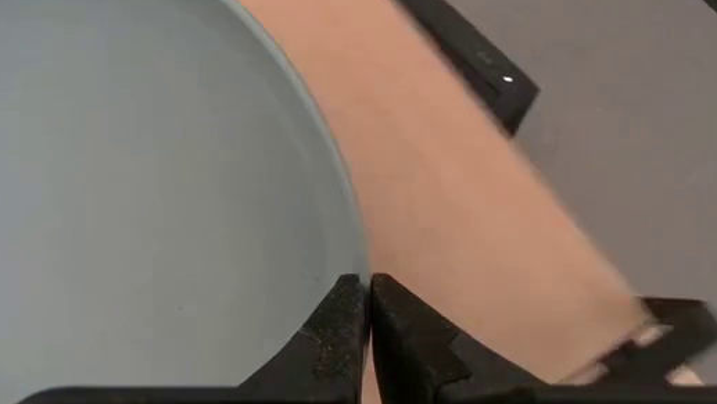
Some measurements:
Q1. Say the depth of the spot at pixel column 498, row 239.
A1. roughly 17.3cm

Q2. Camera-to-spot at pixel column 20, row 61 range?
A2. roughly 12.6cm

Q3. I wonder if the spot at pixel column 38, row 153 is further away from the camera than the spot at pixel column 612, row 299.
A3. no

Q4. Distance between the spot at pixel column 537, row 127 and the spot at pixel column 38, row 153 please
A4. roughly 110.7cm

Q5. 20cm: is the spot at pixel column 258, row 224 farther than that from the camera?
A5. no

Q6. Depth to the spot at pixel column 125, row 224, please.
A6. roughly 13.2cm

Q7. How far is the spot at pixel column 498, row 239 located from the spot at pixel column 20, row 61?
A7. roughly 16.9cm

